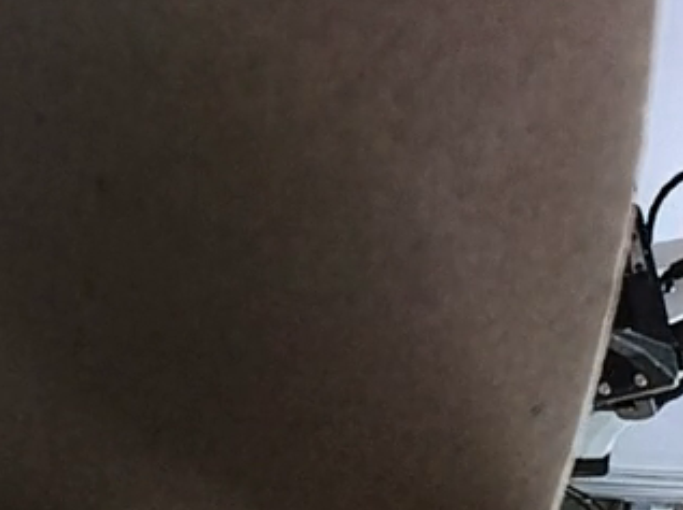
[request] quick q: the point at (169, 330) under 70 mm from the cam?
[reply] Yes.
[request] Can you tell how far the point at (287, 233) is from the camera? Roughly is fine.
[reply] 48 mm.
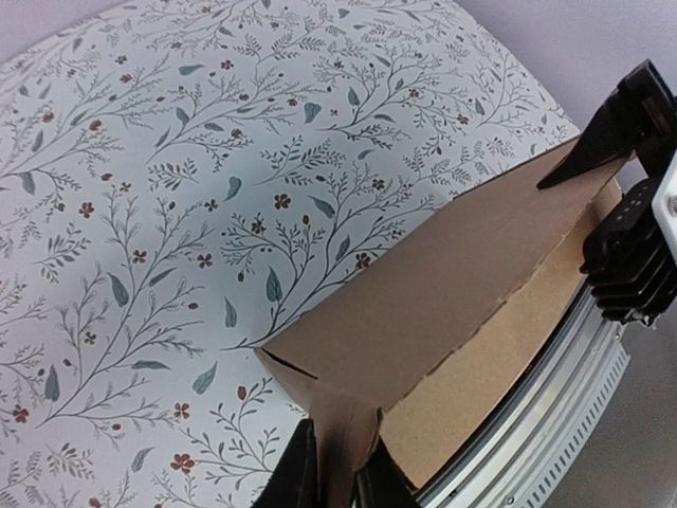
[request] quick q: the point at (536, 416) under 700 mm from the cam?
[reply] Yes.
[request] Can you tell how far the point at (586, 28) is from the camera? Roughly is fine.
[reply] 449 mm.
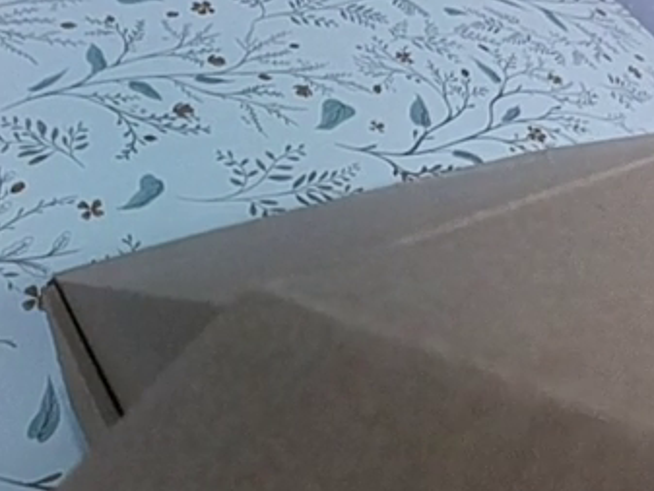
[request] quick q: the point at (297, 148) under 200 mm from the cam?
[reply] No.
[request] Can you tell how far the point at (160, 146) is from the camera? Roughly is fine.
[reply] 333 mm.
